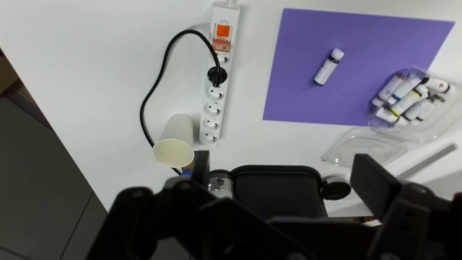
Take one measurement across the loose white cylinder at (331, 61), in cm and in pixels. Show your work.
Physical size ≈ 7.8 cm
Endpoints: (317, 84), (339, 49)
Size in pixels = sqrt((339 - 317)^2 + (84 - 49)^2) = 41 px
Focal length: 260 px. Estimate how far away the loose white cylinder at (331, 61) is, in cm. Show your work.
Distance from the camera = focal length * physical size / size in pixels = 260 * 7.8 / 41 = 49.5 cm
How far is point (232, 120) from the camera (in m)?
0.65
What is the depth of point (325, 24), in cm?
49.9
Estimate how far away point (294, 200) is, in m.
0.70
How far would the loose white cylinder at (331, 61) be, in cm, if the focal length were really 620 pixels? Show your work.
Distance from the camera = focal length * physical size / size in pixels = 620 * 7.8 / 41 = 118.0 cm
